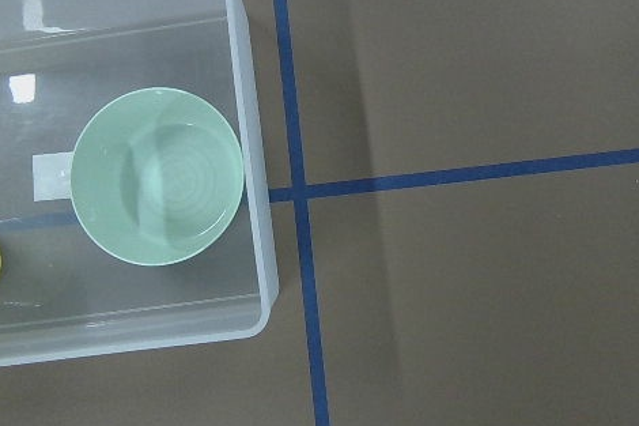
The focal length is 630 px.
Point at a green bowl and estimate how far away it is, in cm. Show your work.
Location: (157, 162)
Edge pixels: (157, 87), (157, 264)
Span in the image = 264 - 87 = 177 px
Real span ≈ 12.2 cm
Distance = focal length · real span / span in the image = 630 · 12.2 / 177 = 43.4 cm
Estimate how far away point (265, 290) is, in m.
0.37
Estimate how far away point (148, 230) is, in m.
0.47
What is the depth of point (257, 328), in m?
0.36
